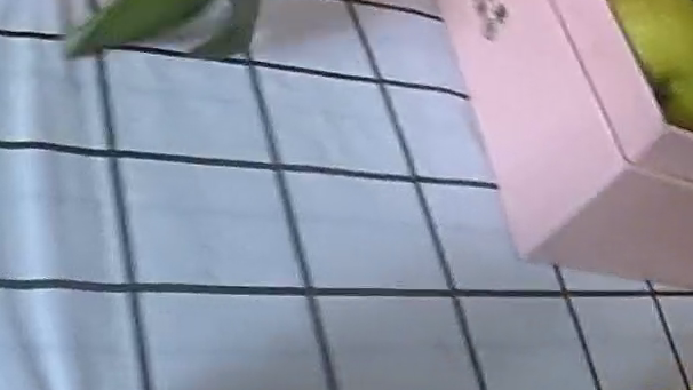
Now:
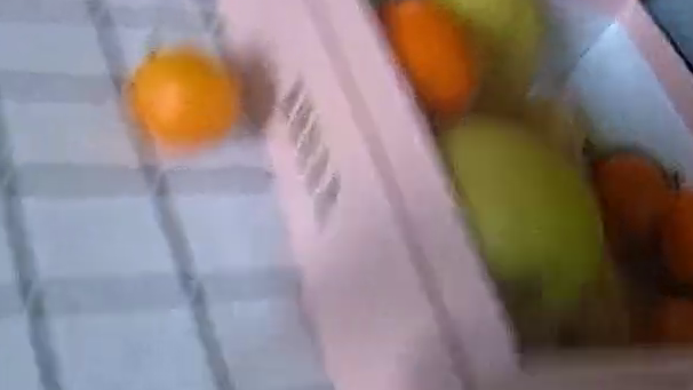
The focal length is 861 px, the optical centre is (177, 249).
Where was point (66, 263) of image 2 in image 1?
[279, 51]
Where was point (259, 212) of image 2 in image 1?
[432, 43]
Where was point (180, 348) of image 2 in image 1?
[373, 128]
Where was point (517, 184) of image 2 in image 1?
[658, 10]
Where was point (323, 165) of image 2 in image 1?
out of view
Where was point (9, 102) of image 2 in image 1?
out of view
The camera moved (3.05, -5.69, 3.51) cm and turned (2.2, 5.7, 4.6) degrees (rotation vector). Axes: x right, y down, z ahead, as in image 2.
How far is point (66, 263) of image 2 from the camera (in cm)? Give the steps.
Match in image 1: (279, 51)
Lens distortion: small
Without the rotation = (279, 51) rotated by (-2.2, -5.7, -4.6) degrees = (178, 83)
Shift in y = 83 - 263 = -180 px
Pixels from centre = 83 - 249 = -166 px
Depth = (focal length × move down - pixels from centre × move ahead) / shift = (861 × (-5.69) - (-166) × 3.51) / (-180) = (-4899.09 - (-582.66)) / (-180) = -4316.43 / (-180) = 24.0 cm
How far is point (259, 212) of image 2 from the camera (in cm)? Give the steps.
Match in image 1: (432, 43)
Lens distortion: too large to triangulate
Depth by eye ≈ 26.8 cm
